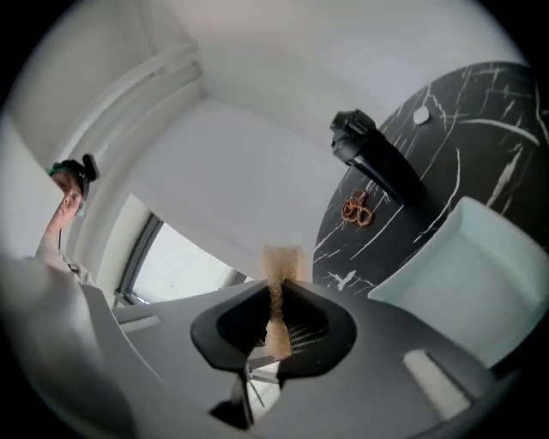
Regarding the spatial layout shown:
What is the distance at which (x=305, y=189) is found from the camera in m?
0.846

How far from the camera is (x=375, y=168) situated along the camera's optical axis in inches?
7.07

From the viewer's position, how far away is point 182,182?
26.81 inches

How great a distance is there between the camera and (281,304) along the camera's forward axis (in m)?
0.097

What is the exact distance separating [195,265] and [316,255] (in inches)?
37.56

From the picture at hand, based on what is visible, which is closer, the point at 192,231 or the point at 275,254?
the point at 275,254

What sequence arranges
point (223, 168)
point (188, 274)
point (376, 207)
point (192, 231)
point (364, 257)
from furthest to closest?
1. point (188, 274)
2. point (223, 168)
3. point (192, 231)
4. point (376, 207)
5. point (364, 257)

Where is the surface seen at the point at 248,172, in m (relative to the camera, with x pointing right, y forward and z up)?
(-0.174, 0.784, 0.276)

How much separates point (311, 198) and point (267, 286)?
80.1 centimetres

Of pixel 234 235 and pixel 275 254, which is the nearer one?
pixel 275 254

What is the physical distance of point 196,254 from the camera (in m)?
0.934

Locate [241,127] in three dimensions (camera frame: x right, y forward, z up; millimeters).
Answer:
(-262, 858, 680)

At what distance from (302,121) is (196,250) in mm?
1270

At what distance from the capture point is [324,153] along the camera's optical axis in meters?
0.966

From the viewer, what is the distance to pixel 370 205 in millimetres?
324

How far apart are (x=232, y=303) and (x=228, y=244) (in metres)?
0.654

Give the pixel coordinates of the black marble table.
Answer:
[489, 112]

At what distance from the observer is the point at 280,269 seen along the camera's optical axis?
0.339 ft
